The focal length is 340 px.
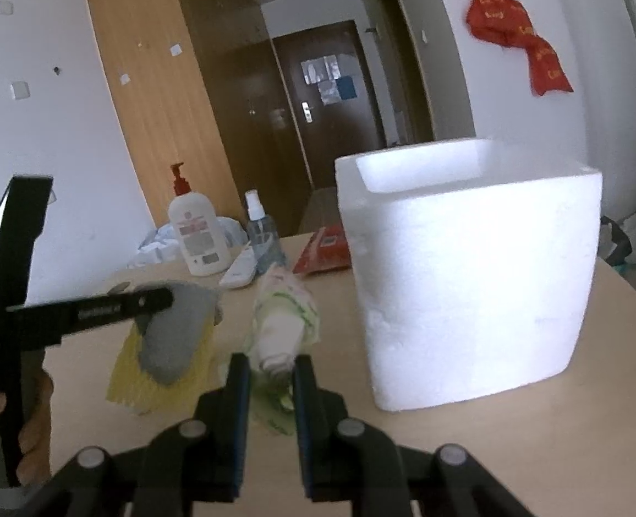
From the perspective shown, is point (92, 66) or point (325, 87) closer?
point (92, 66)

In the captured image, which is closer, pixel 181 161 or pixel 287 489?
pixel 287 489

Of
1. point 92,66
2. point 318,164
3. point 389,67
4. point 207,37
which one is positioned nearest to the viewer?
point 92,66

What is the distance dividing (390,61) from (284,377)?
3599mm

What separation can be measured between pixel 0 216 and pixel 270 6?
14.449ft

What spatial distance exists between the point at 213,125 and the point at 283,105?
6.556 feet

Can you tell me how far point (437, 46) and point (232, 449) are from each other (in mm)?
2012

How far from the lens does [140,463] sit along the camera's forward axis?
0.192 ft

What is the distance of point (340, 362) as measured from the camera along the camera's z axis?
0.30 metres

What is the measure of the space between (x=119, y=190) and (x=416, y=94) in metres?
2.24

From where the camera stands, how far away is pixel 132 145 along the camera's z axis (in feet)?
5.52

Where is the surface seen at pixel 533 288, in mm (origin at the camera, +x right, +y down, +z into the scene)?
(137, 16, 179)

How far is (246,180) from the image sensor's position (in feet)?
6.34

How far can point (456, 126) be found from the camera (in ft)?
5.50

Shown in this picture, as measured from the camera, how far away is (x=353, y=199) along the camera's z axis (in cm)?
18.1

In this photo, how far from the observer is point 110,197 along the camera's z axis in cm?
151.8

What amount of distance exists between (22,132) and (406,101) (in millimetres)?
2927

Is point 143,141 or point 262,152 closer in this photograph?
point 143,141

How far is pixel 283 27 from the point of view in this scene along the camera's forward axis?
3.39 m

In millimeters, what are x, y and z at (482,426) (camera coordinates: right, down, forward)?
(124, 117, 202)

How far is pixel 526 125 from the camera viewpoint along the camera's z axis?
135.6cm

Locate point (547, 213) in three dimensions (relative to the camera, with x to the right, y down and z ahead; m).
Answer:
(0.133, -0.027, 0.160)

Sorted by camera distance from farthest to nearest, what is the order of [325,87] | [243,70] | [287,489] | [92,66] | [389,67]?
[325,87] > [389,67] > [243,70] > [92,66] > [287,489]
